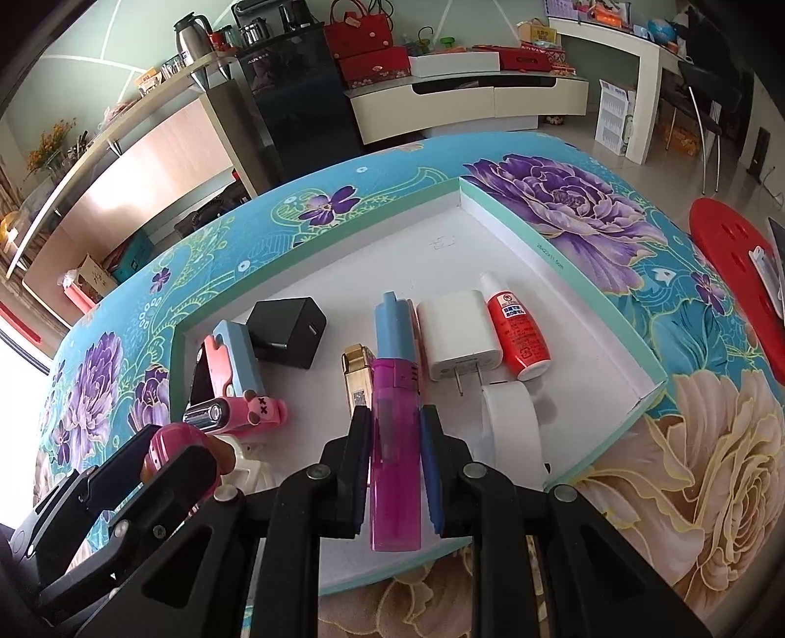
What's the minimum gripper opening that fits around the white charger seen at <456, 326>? 1.6 in
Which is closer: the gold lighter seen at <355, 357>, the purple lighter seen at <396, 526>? The purple lighter
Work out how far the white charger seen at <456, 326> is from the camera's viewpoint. 6.4 in
